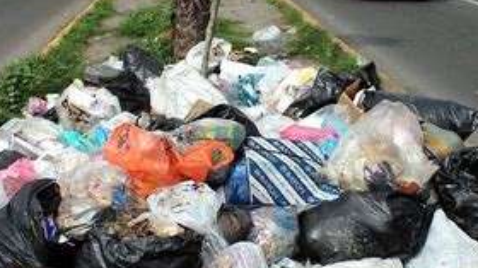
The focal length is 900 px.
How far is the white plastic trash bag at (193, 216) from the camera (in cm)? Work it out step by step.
Endpoints: (146, 201), (227, 242)
Actual size ≈ 38.4 cm
Size in the image = √((227 - 146)² + (242 - 201)²) = 91 px
Depth = focal length × actual size / size in the image = 900 × 38.4 / 91 = 379.8 cm
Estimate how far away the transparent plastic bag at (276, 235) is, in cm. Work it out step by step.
Endpoints: (271, 206), (271, 264)
Actual size ≈ 26.7 cm
Size in the image = 264 - 206 = 58 px
Depth = focal length × actual size / size in the image = 900 × 26.7 / 58 = 414.3 cm
